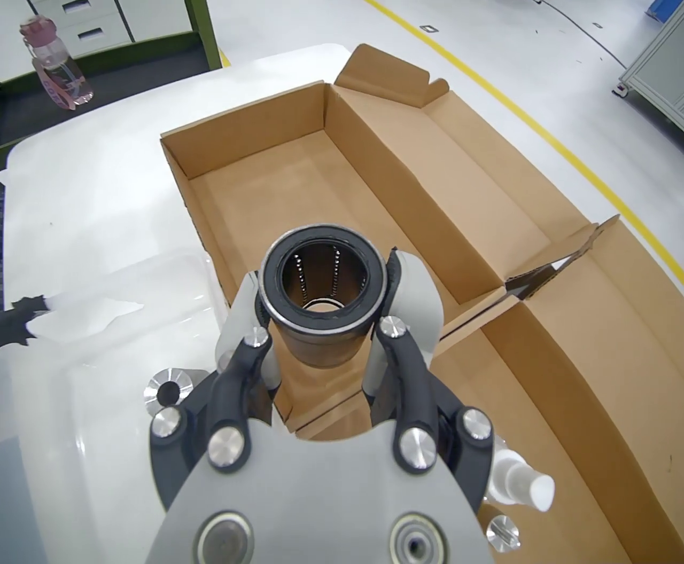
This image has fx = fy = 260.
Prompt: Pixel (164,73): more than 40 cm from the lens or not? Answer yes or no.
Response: yes

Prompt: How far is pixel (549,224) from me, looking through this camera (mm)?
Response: Depth: 334 mm.

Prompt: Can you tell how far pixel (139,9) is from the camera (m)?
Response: Its depth is about 1.216 m.

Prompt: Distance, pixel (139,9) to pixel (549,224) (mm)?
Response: Best guess: 2081 mm.

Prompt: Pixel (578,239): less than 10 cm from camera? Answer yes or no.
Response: no

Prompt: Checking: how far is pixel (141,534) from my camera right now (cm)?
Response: The depth is 19.1 cm.

